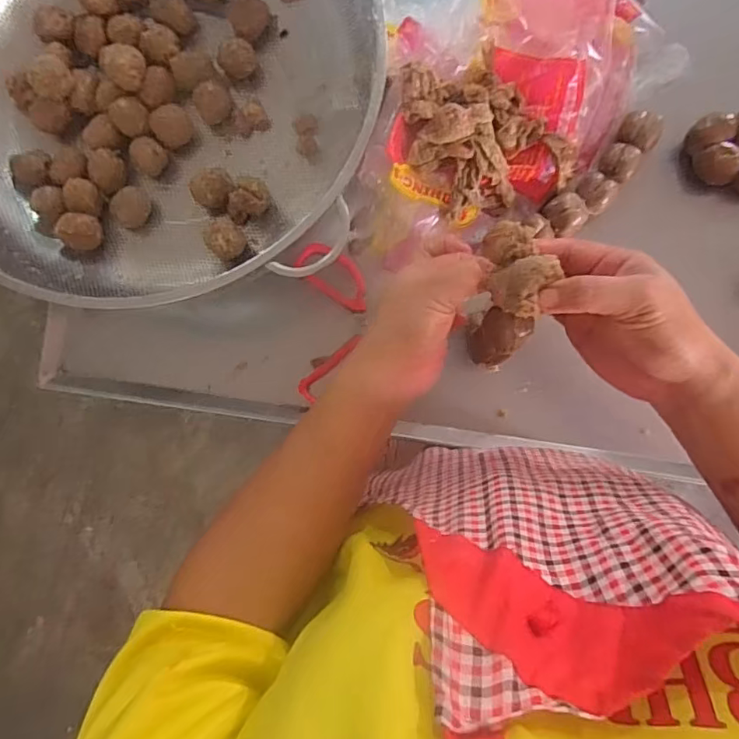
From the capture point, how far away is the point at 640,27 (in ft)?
1.503

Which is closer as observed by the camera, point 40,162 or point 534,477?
point 534,477

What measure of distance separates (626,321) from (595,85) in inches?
10.54

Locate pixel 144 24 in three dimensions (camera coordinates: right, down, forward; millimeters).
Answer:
(-211, -323, 487)

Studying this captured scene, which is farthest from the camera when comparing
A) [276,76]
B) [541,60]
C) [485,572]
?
[276,76]

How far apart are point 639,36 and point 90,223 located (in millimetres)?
519

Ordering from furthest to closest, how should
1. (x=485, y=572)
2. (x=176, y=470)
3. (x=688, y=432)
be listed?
(x=176, y=470), (x=688, y=432), (x=485, y=572)

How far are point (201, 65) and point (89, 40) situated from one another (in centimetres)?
10.7

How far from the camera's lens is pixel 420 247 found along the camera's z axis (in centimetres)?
39.6

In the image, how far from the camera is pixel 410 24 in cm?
46.0

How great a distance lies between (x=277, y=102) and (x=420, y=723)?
0.511m

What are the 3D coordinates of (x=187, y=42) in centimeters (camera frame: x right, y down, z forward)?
(-17.7, -31.9, 50.7)

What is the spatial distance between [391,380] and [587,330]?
136 mm

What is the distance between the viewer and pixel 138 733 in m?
0.219

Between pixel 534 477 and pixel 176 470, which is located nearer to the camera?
pixel 534 477

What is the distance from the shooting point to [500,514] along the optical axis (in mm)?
287

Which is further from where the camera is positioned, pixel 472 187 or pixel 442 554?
pixel 472 187

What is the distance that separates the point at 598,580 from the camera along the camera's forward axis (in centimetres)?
23.4

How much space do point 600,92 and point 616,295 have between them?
261mm

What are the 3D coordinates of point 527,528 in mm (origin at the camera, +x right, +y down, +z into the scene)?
(84, 84, 276)

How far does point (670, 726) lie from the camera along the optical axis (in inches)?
7.22

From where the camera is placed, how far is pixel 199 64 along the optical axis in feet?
1.600

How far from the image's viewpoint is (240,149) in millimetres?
501
